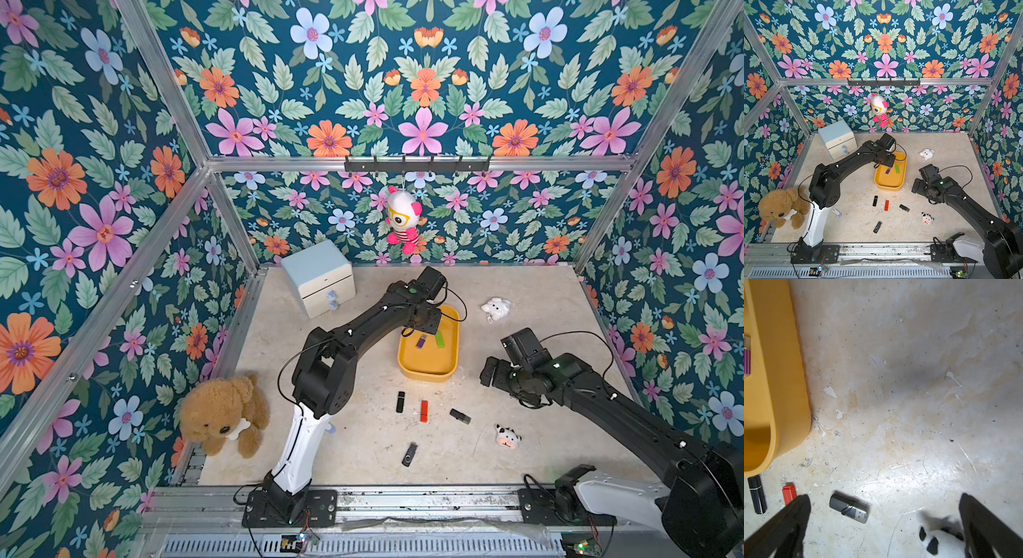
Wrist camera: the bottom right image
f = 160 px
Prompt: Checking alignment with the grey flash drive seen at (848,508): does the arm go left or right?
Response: Left, no doubt.

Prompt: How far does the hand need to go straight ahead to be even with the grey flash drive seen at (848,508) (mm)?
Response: 68 millimetres or so.

